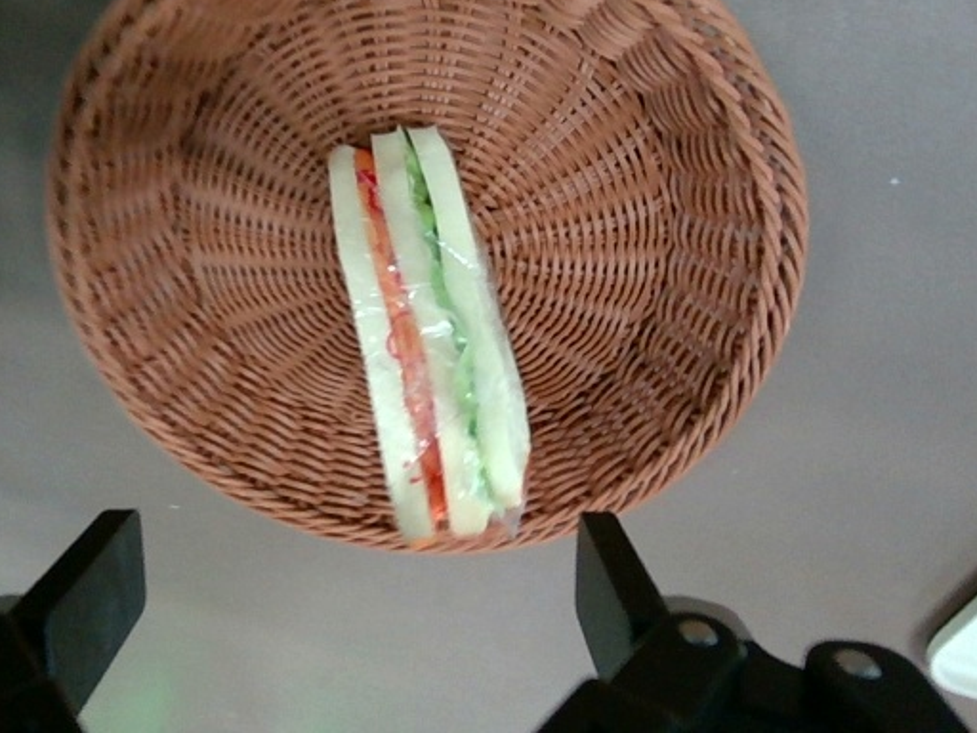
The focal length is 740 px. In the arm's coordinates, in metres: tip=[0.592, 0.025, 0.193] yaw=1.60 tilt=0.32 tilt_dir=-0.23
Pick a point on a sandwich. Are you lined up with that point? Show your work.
Sandwich: at (430, 342)
Going straight down, the gripper lands at: (413, 280)
Gap right in the picture ≈ 0.007 m
Gap up in the picture ≈ -0.017 m
Picture right, in the arm's axes = (cos(yaw), sin(yaw)) = (cos(1.60), sin(1.60)) = (-0.029, 1.000)
Picture up, in the arm's axes = (-sin(yaw), cos(yaw)) = (-1.000, -0.029)
Move = gap right × picture right + gap up × picture up = 0.007 × (-0.029, 1.000) + (-0.017) × (-1.000, -0.029) = (0.017, 0.007) m
Target = tip + move = (0.592, 0.025) + (0.017, 0.007) = (0.609, 0.032) m
Length of the move = √(0.017² + 0.007²) = 0.018 m
Lined up (within 0.02 m)? 0.018 < 0.02, so yes
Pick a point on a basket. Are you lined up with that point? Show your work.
Basket: at (187, 104)
Going straight down, the gripper lands at: (413, 280)
Gap right in the picture ≈ -0.097 m
Gap up in the picture ≈ 0.049 m
Picture right, in the arm's axes = (cos(yaw), sin(yaw)) = (cos(1.60), sin(1.60)) = (-0.029, 1.000)
Picture up, in the arm's axes = (-sin(yaw), cos(yaw)) = (-1.000, -0.029)
Move = gap right × picture right + gap up × picture up = -0.097 × (-0.029, 1.000) + 0.049 × (-1.000, -0.029) = (-0.046, -0.098) m
Target = tip + move = (0.592, 0.025) + (-0.046, -0.098) = (0.546, -0.073) m
Length of the move = √((-0.046)² + (-0.098)²) = 0.108 m
Lined up (within 0.02 m)? 0.108 ≥ 0.02, so no
